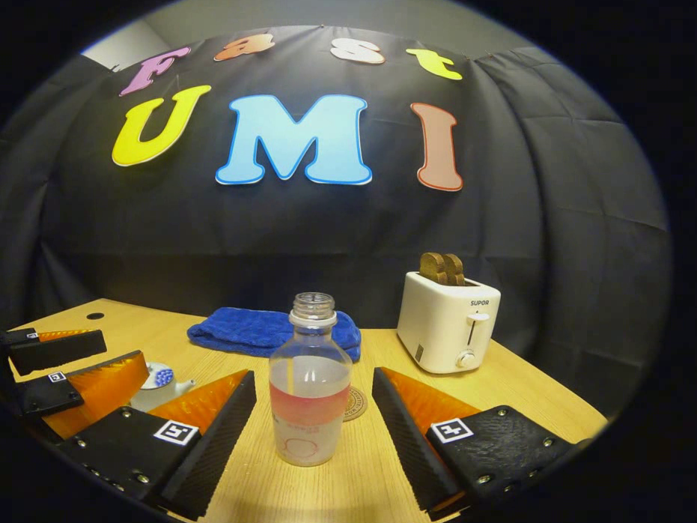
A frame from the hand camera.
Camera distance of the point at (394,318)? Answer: ~22.2 inches
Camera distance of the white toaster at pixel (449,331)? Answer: ~12.7 inches
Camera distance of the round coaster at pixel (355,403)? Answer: ~10.2 inches
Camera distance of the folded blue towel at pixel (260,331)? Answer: ~15.6 inches
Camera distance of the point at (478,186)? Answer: ~23.4 inches
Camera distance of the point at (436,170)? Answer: ~22.4 inches
